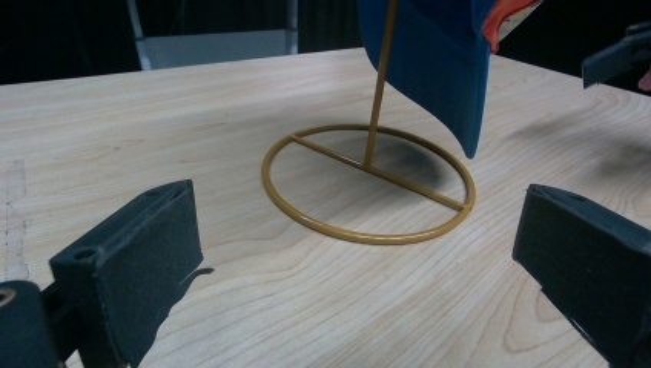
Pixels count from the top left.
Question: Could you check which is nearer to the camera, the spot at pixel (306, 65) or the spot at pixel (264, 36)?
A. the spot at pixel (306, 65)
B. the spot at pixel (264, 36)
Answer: A

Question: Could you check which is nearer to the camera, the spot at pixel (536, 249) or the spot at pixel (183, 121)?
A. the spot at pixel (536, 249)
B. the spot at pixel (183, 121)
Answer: A

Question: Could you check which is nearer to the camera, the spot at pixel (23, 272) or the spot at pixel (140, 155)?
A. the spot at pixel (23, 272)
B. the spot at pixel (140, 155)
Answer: A

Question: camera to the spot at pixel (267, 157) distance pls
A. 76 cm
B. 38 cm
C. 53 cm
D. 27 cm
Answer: D

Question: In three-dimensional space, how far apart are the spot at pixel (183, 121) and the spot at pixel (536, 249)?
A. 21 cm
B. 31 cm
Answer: B

